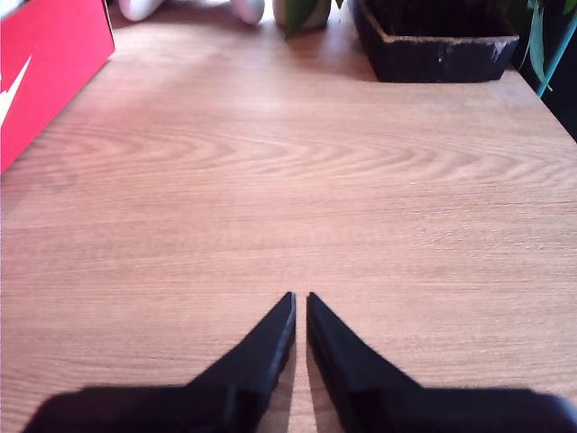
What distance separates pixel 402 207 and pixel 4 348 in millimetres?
225

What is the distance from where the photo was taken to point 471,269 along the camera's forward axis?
227 millimetres

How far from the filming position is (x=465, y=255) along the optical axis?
0.234 meters

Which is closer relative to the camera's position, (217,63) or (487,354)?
(487,354)

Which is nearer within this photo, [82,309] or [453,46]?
[82,309]

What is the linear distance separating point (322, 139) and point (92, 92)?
198 mm

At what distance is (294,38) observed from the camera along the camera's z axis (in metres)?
0.429

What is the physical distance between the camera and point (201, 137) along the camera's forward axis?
11.99 inches

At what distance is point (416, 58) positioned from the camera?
347mm

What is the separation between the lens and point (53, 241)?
9.20 inches

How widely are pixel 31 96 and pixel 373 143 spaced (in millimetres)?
241

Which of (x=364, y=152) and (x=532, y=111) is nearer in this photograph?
(x=364, y=152)

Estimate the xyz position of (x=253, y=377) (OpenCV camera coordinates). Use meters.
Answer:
(-0.008, 0.032, 0.081)

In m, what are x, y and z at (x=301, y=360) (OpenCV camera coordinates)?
(0.003, 0.066, 0.190)

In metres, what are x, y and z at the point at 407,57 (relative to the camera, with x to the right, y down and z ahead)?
(0.095, -0.134, 0.347)

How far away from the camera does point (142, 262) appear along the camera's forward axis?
0.740ft

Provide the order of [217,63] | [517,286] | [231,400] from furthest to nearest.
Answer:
1. [217,63]
2. [517,286]
3. [231,400]

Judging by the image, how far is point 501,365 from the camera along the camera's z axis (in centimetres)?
19.0

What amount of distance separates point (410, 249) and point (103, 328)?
0.547 feet

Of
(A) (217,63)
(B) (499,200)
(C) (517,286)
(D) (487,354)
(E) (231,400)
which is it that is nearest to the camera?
(E) (231,400)

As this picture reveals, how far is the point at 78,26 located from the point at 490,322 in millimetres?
352

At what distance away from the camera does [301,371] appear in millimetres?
186

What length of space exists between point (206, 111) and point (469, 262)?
224 millimetres
